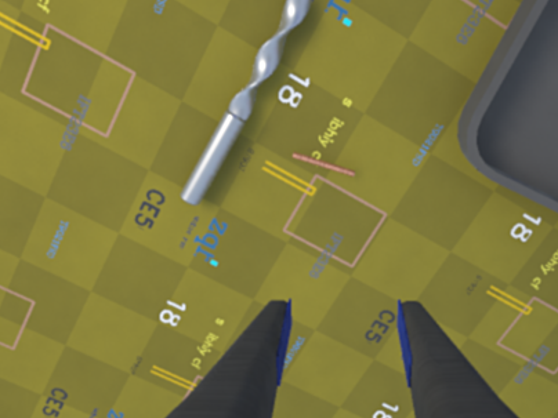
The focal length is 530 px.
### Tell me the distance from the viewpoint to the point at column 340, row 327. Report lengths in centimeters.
32.4cm.

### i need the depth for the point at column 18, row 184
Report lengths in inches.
12.3in.

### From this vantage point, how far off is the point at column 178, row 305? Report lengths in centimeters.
32.8cm.

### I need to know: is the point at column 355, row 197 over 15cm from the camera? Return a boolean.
True

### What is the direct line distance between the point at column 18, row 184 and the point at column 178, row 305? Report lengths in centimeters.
11.0cm.

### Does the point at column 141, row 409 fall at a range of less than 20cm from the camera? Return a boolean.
False

